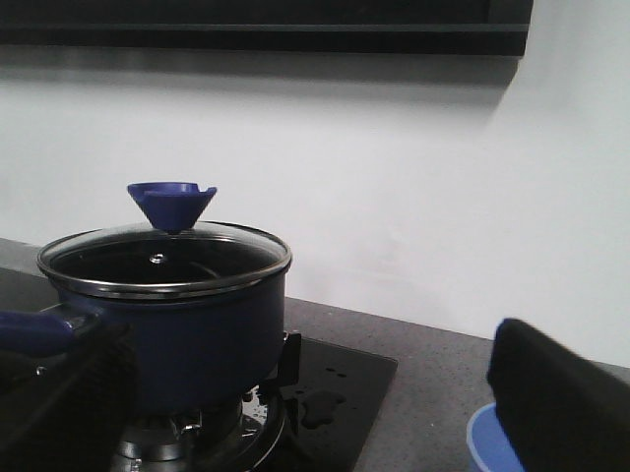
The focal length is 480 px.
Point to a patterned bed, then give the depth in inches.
not visible
